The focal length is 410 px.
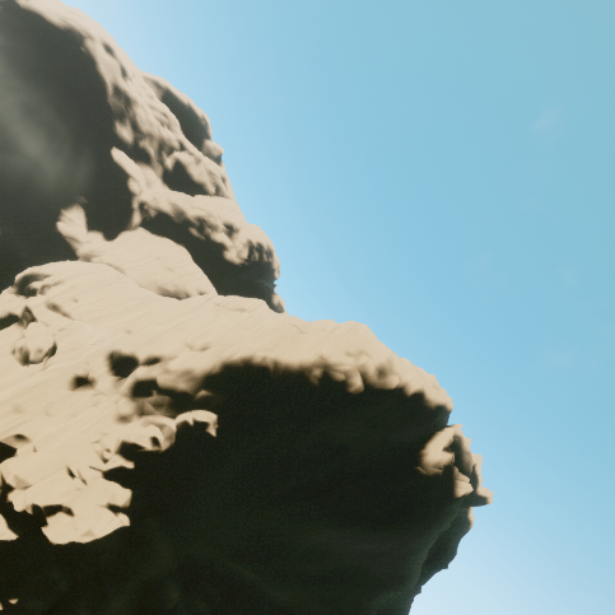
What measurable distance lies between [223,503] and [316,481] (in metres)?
5.02

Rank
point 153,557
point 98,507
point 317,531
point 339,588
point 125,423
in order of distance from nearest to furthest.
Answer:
point 98,507
point 153,557
point 125,423
point 317,531
point 339,588

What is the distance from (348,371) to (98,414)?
45.7 feet

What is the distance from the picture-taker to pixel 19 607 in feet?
47.8

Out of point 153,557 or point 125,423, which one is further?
point 125,423

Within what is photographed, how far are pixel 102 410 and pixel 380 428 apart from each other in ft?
52.2

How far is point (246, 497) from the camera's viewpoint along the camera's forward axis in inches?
857

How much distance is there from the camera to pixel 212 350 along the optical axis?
2216 centimetres

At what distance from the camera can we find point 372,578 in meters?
25.2

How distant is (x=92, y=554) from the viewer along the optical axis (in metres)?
16.5

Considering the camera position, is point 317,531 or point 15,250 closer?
point 317,531

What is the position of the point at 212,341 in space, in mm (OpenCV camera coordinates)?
(-5521, 1968, 22910)

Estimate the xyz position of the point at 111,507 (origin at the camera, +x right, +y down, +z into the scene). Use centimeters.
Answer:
(-884, 898, 1763)

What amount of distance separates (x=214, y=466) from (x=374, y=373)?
391 inches

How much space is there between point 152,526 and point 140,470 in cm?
268

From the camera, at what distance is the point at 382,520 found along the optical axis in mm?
21050

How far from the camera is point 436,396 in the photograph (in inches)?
1004

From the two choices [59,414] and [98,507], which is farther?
[59,414]

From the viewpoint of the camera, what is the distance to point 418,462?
73.9ft

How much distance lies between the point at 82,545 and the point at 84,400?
872 cm

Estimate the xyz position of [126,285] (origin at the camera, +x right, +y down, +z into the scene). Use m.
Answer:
(-18.66, -2.22, 40.49)

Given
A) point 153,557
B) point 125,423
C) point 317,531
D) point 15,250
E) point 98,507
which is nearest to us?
point 98,507

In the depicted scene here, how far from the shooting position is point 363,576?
24.8 meters
